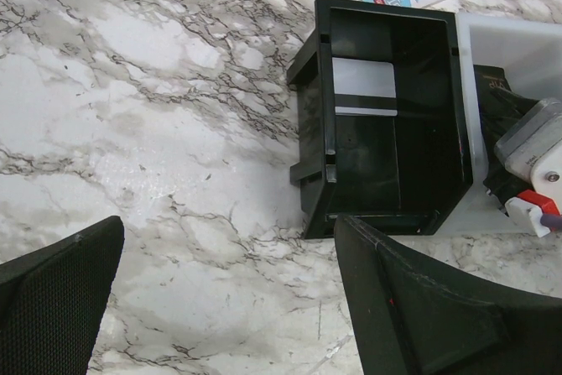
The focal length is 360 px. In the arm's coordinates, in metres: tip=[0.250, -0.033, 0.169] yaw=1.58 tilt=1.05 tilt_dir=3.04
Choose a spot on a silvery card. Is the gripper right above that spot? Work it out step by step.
Silvery card: at (364, 90)
Going straight down, the gripper lands at: (198, 231)
Offset right in the picture ~ 0.151 m
Offset up in the picture ~ 0.133 m
Picture right, in the arm's axes = (cos(yaw), sin(yaw)) = (cos(1.58), sin(1.58)) = (-0.009, 1.000)
Picture up, in the arm's axes = (-sin(yaw), cos(yaw)) = (-1.000, -0.009)
Move = offset right * picture right + offset up * picture up = 0.151 * (-0.009, 1.000) + 0.133 * (-1.000, -0.009) = (-0.134, 0.150) m
New position = tip + move = (0.250, -0.033) + (-0.134, 0.150) = (0.116, 0.117) m
Distance to move = sqrt((-0.134)**2 + 0.150**2) = 0.201 m
Lined up (within 0.02 m)? 0.201 >= 0.02, so no
